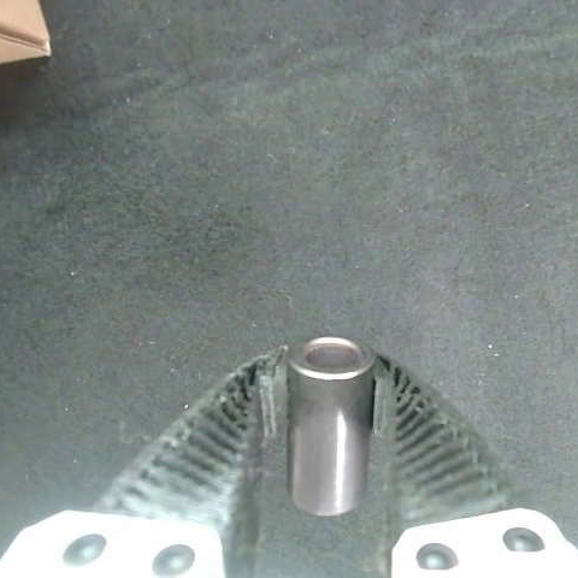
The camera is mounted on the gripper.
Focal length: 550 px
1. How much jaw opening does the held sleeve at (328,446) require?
Probably around 0.019 m.
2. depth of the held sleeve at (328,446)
The held sleeve at (328,446) sits about 0.121 m away.
